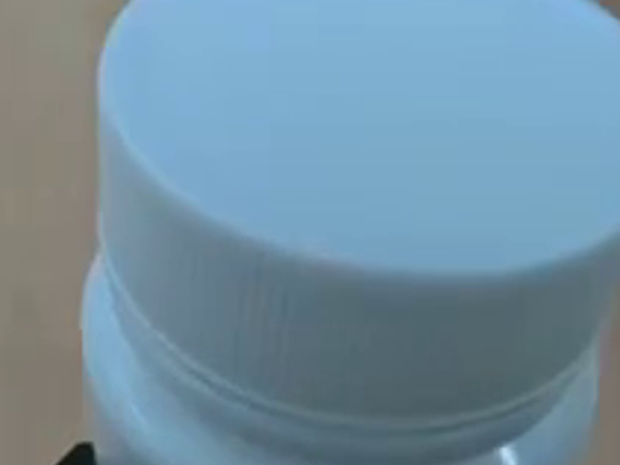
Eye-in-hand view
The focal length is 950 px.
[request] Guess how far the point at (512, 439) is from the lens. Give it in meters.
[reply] ~0.063 m
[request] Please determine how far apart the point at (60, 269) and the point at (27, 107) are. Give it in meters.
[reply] ~0.031 m
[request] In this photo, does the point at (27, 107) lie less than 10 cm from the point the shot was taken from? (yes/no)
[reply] no
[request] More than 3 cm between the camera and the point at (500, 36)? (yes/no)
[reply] yes
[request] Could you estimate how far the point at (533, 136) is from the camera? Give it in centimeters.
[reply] ~5.9 cm
